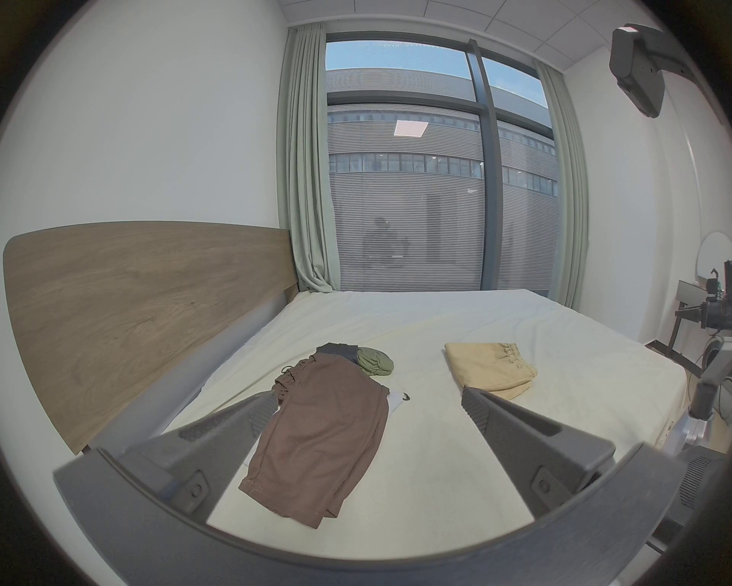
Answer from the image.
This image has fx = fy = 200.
### what is distance of the point at (469, 432) to the camera
Report lengths in millimeters. Answer in a sentence.
The camera is separated from the point at (469, 432) by 351 millimetres.

### At what distance from the camera does the point at (498, 250) appear, in millimeters? Answer in a sentence.
From where the picture was taken, the point at (498, 250) is about 1437 millimetres away.

### camera to the point at (227, 187) distance pls
Report lengths in millimeters. Answer in a sentence.
Along the camera's viewing axis, the point at (227, 187) is 685 millimetres out.

### Between the point at (189, 230) and the point at (467, 245), how much farther out is the latter, in millimeters? Answer in a sentence.
The range offset of the point at (467, 245) beyond the point at (189, 230) is 1074 millimetres.

### Which one's nearer, the point at (488, 297) or the point at (323, 412)? Answer in a sentence.
Between the point at (488, 297) and the point at (323, 412), the one more in the foreground is the point at (323, 412).

### How far is it from the point at (469, 432) over to the point at (189, 230), in millimeters? Answer in a sentence.
A string stretched from the point at (469, 432) to the point at (189, 230) would measure 959 millimetres.

